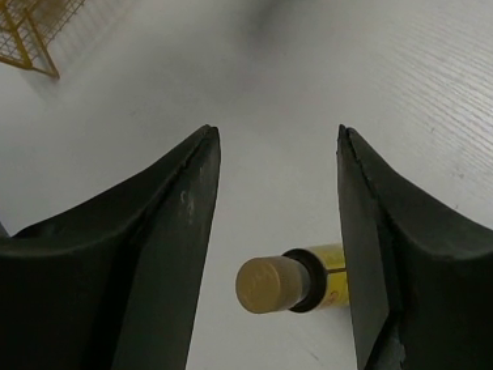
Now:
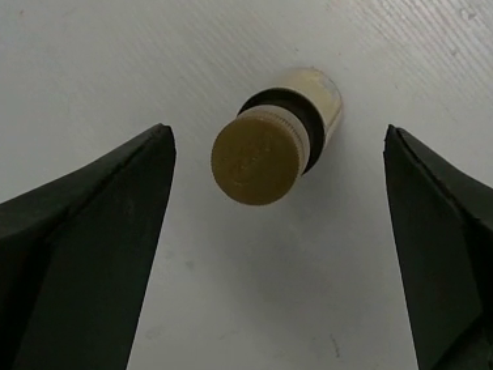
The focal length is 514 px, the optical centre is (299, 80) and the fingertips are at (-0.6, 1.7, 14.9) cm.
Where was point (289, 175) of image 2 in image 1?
[272, 297]
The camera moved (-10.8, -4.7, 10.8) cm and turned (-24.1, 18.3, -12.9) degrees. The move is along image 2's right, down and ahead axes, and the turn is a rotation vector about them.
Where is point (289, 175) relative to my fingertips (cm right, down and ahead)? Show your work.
Same point in image 1: (272, 297)
Lens distortion: small
With the camera's turn undone = (272, 297) rotated by (24.1, -18.3, 12.9) degrees = (82, 46)
Parallax in x = 82 - 289 = -207 px
Pixels from centre = 82 - 299 = -217 px
Depth = (focal length · move right - pixels from centre · move ahead) / parallax = (514 · (-10.8) - (-217) · 10.8) / (-207) = (-5551.2 - (-2343.6)) / (-207) = -3207.6 / (-207) = 15.5 cm
Right of the camera = (x - centre x) · depth / focal length = (289 - 299) · 15.5 / 514 = -0.3 cm
Down from the camera = (y - centre y) · depth / focal length = (175 - 80) · 15.5 / 514 = 2.9 cm
From the fingertips = (right, down, depth) - fingertips = (-0.3, 2.9, 15.5) - (-0.6, 1.7, 14.9) = (0.3, 1.2, 0.6) cm
Would the fingertips close on that exact spot? maybe
